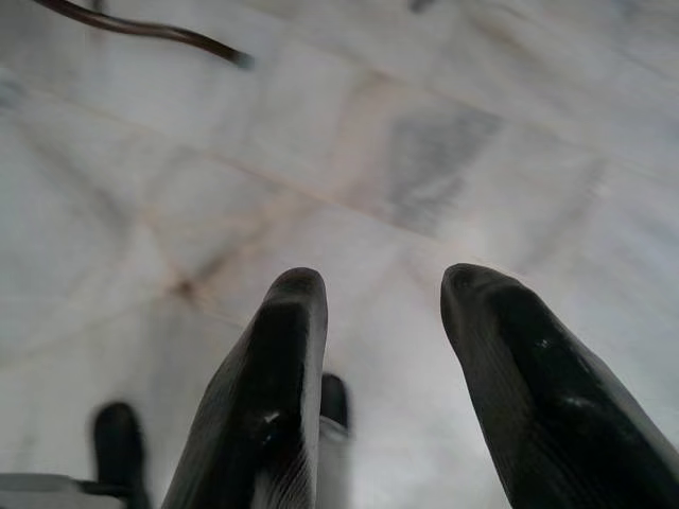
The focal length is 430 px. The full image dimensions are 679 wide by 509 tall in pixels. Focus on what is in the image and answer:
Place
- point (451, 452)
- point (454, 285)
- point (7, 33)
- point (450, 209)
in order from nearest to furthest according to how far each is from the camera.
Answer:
point (454, 285) < point (451, 452) < point (450, 209) < point (7, 33)

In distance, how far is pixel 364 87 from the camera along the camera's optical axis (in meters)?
0.777

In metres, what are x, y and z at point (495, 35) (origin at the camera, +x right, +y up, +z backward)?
(0.291, 0.404, -0.791)

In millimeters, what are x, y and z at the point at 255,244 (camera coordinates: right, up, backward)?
(-139, 13, -702)

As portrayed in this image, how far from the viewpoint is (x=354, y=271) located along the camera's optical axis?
67.7 centimetres

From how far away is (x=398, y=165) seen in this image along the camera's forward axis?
0.735 meters

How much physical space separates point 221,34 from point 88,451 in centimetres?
74.3

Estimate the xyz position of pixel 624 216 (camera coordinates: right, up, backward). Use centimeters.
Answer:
(49.8, 6.2, -74.5)

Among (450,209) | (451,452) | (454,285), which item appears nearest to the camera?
(454,285)

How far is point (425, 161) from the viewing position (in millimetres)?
737

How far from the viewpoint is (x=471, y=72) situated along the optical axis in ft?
2.553

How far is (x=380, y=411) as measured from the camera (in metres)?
0.616

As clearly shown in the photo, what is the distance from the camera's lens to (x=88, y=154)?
2.565 ft

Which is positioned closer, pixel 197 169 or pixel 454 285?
pixel 454 285

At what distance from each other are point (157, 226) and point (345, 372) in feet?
1.318

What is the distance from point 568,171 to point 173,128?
0.713 m

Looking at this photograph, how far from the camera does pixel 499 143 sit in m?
0.752

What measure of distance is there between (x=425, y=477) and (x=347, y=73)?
677mm

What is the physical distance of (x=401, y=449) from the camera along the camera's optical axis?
0.601 m

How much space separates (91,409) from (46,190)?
40.8cm

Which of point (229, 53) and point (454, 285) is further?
point (229, 53)

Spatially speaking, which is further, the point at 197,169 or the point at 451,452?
the point at 197,169

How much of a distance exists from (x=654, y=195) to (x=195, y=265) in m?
0.800
